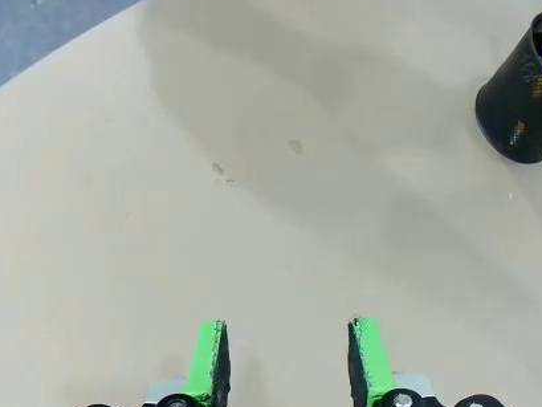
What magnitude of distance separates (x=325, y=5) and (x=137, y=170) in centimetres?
21.2

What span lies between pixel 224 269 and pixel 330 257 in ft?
0.236

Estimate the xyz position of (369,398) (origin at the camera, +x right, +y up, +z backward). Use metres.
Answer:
(0.024, -0.047, -0.109)

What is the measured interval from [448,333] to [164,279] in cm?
19.8

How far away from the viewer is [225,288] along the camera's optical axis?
0.313 metres

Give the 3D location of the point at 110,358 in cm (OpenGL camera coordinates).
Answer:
(-10.6, -10.2, -29.3)

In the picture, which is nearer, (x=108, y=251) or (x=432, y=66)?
(x=108, y=251)

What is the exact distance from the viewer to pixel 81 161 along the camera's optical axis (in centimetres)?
33.5

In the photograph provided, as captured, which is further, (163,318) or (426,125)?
(426,125)

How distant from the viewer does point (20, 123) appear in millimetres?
342

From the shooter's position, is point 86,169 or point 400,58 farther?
point 400,58

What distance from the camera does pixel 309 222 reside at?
0.330 m

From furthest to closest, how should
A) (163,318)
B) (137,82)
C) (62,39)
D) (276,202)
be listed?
(62,39), (137,82), (276,202), (163,318)

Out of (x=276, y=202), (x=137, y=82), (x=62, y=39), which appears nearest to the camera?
(x=276, y=202)

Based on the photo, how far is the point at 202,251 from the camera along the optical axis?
319 millimetres

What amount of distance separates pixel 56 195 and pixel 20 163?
0.142 feet

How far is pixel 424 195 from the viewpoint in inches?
13.40

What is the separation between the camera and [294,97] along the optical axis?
0.360 m

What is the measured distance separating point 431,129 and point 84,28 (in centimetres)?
142.6

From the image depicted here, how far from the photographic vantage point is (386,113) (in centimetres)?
36.0

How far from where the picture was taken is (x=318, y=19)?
38.5cm

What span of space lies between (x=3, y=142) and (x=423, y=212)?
32.6cm

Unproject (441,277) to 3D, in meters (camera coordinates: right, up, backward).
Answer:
(0.121, -0.052, -0.322)
